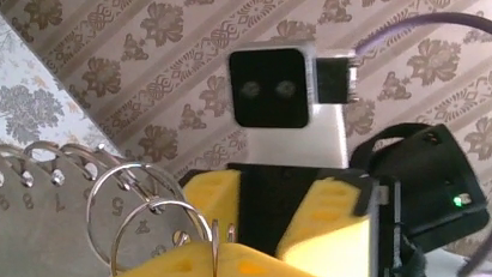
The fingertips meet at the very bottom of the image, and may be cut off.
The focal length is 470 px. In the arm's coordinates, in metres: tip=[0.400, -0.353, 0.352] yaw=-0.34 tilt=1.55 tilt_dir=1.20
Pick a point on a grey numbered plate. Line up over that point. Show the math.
Grey numbered plate: pixel (23, 258)
Going straight down, the gripper lands: below the picture
Gap right in the picture ~ -0.022 m
Gap up in the picture ~ 0.014 m
Picture right, in the arm's axes = (cos(yaw), sin(yaw)) = (cos(-0.34), sin(-0.34)) = (0.943, -0.333)
Picture up, in the arm's axes = (-sin(yaw), cos(yaw)) = (0.333, 0.943)
Move = gap right * picture right + gap up * picture up = -0.022 * (0.943, -0.333) + 0.014 * (0.333, 0.943) = (-0.016, 0.021) m
Goal = tip + move = (0.400, -0.353) + (-0.016, 0.021) = (0.384, -0.332) m
Length of the move = sqrt((-0.016)**2 + 0.021**2) = 0.026 m
Already lined up (within 0.02 m)? 0.026 >= 0.02, so no
